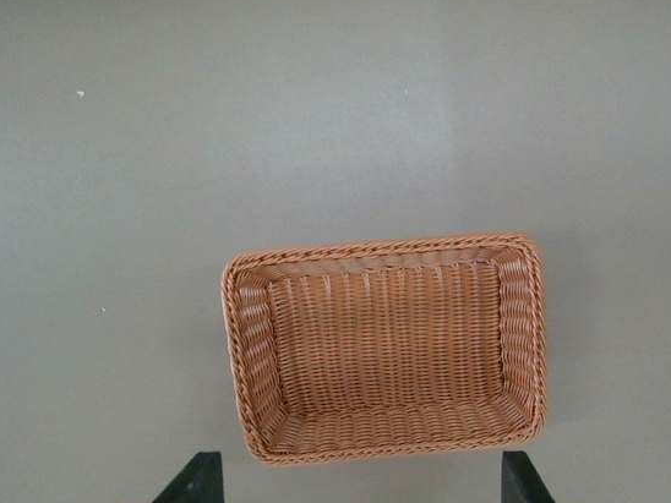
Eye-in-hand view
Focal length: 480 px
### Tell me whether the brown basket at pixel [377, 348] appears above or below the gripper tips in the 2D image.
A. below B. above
B

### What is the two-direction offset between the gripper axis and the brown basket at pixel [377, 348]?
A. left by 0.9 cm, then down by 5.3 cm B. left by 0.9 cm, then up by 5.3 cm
A

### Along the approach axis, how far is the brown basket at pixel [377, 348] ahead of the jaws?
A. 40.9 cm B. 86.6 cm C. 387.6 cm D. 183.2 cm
A

